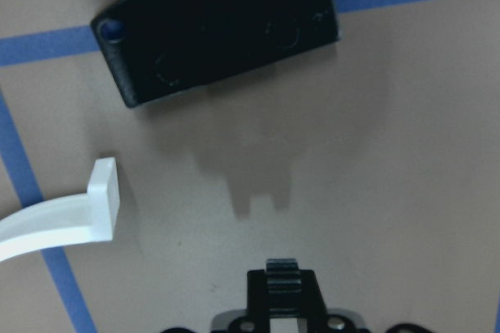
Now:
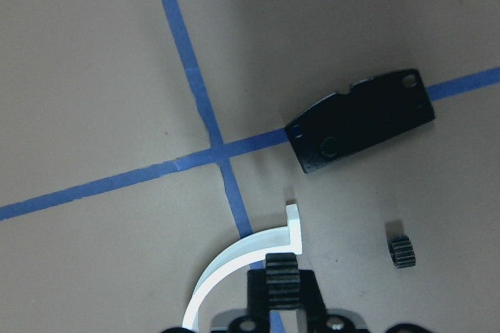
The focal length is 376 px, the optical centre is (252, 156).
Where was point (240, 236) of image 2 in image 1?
[22, 203]
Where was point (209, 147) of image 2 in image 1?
out of view
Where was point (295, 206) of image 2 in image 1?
[110, 161]
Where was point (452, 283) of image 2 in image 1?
[332, 274]
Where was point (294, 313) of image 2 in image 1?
[114, 314]
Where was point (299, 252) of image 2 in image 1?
[108, 235]
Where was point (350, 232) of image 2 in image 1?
[201, 205]
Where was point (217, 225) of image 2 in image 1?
out of view
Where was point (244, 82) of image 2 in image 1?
out of view
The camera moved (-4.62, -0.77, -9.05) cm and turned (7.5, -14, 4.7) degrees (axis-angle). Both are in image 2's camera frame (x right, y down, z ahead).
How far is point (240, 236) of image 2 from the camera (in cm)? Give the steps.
Same point in image 1: (22, 203)
Lens distortion: small
With the camera's turn undone = (22, 203) rotated by (-7.5, 14, -4.7) degrees = (136, 260)
Shift in x = 136 - 240 = -104 px
Pixels from centre = 136 - 252 = -116 px
Depth = (focal length * move right - pixels from centre * move ahead) / shift = (376 * (-4.62) - (-116) * (-9.05)) / (-104) = (-1737.12 - 1049.8) / (-104) = -2786.92 / (-104) = 26.8 cm
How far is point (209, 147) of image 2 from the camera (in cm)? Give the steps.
Same point in image 1: out of view, so can't triangulate
Depth by eye: about 25.1 cm
